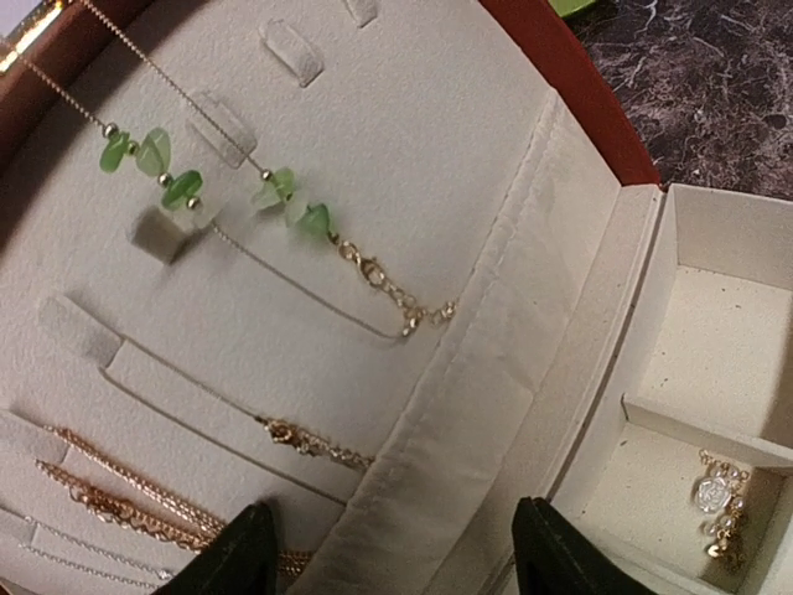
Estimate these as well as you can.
From the wrist camera, does the green bead at (186,186) show up left or right of the gripper? Tell me briefly. -> Left, that's it.
How far in front of the end effector tip, along its axis, is the green bead at (186,186)? Tell me briefly. -> 0.8 inches.
by how far is the green bead at (186,186) above or below the gripper axis in the wrist cam image
Tell me briefly. -> Looks like 3.0 inches up.
